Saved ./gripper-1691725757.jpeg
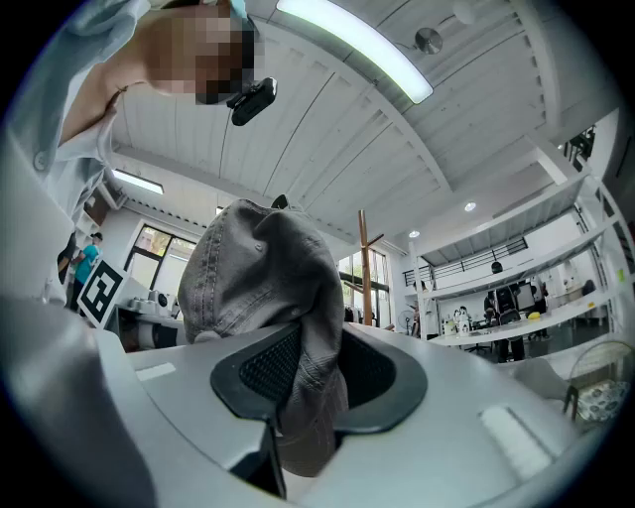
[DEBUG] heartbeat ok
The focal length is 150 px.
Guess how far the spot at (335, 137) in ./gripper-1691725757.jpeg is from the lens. 137 centimeters or so.
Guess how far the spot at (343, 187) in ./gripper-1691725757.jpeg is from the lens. About 198 centimeters from the camera.
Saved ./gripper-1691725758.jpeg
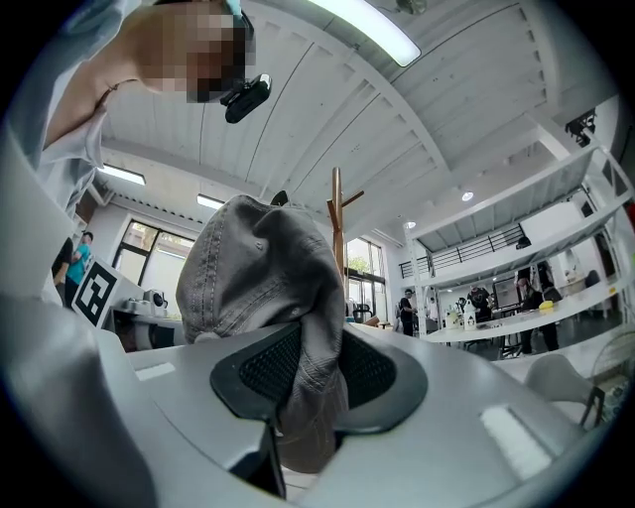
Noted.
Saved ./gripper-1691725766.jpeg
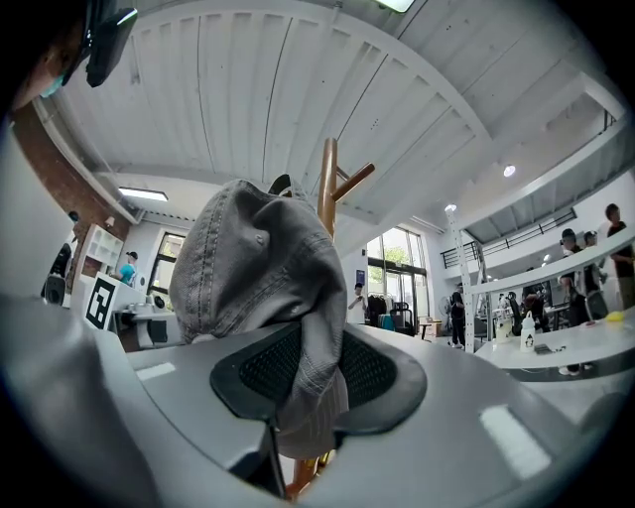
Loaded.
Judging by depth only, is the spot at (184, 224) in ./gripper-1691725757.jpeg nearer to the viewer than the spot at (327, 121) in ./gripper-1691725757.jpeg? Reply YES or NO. NO
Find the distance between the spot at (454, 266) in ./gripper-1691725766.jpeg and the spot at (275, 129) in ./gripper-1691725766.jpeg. I get 712 centimeters.
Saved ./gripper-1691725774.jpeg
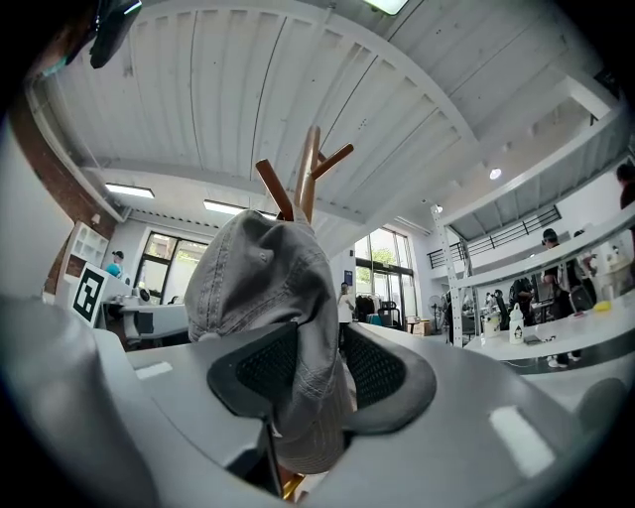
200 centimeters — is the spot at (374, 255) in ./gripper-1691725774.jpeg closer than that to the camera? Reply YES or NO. NO
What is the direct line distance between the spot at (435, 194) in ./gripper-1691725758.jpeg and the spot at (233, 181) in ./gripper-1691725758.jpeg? Straight line: 283 centimeters.
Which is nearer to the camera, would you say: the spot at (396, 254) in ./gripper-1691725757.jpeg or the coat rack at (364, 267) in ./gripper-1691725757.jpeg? The closer one is the coat rack at (364, 267) in ./gripper-1691725757.jpeg.
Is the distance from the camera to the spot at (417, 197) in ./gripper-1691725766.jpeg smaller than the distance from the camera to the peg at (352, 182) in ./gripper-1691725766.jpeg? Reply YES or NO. NO
